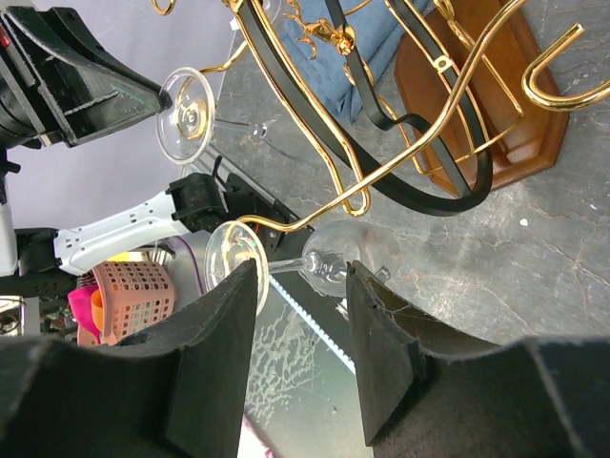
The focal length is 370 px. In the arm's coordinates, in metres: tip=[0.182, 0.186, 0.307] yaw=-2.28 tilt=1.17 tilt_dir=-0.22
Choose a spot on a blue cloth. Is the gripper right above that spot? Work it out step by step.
Blue cloth: pixel (374, 23)
Spot straight below the gripper: (531, 260)
Gap right in the picture: about -0.152 m
Gap up in the picture: about 0.288 m
Picture right, in the arm's axes = (cos(yaw), sin(yaw)) = (cos(-2.28), sin(-2.28)) = (-0.651, -0.759)
Picture up, in the arm's axes = (-sin(yaw), cos(yaw)) = (0.759, -0.651)
Move = gap right * picture right + gap up * picture up = -0.152 * (-0.651, -0.759) + 0.288 * (0.759, -0.651) = (0.318, -0.072) m
Goal = tip + move = (0.182, 0.186) + (0.318, -0.072) = (0.500, 0.114) m
Length of the move = sqrt(0.318^2 + (-0.072)^2) = 0.326 m
Lined up (within 0.02 m)? 0.326 >= 0.02, so no
